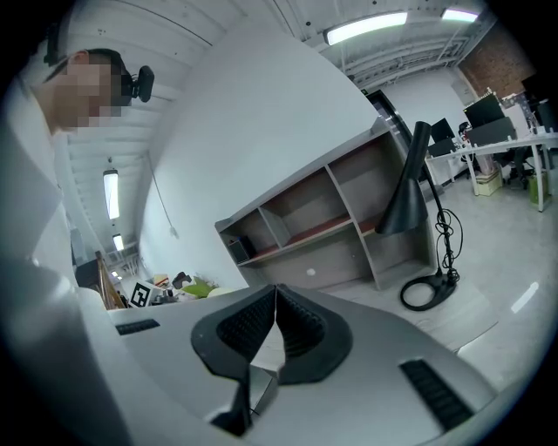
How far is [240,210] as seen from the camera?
2.564 ft

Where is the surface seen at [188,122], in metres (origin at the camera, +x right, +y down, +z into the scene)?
(-0.774, -0.850, 0.837)

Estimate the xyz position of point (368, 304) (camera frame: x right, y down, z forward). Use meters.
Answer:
(0.351, 0.328, 0.409)

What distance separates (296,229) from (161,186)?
1651mm

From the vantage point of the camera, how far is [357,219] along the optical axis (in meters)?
0.530

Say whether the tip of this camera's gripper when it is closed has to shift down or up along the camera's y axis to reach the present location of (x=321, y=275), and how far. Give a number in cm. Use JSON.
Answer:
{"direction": "down", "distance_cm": 24.4}

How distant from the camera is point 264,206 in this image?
579 mm

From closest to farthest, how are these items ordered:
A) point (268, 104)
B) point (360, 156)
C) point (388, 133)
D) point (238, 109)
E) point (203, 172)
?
point (388, 133), point (360, 156), point (268, 104), point (238, 109), point (203, 172)

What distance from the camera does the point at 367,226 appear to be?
0.438 metres

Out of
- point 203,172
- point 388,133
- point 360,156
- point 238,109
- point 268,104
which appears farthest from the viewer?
point 203,172

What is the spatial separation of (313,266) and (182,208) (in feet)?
4.078

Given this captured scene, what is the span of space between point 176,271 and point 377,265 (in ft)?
7.577

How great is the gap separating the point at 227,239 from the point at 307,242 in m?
0.441

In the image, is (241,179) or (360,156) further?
(241,179)

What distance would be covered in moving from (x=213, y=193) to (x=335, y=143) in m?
0.805

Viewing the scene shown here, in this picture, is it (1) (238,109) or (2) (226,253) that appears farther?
(2) (226,253)

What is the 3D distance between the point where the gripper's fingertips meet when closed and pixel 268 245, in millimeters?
643

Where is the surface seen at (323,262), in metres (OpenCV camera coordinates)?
(0.232, 0.214, 0.646)

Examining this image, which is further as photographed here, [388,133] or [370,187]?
[370,187]

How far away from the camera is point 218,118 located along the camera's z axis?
705mm

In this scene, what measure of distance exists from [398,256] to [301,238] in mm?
484

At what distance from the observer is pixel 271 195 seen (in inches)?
20.65

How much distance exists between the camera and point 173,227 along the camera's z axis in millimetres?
1290

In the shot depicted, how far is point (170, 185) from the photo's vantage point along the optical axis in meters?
1.126

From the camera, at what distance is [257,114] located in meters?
0.596

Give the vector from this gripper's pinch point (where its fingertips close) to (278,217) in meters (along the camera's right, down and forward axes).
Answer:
(0.004, -0.073, 0.548)

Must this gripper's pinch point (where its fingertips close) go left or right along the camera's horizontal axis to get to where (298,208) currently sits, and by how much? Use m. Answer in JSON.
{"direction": "right", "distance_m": 0.101}
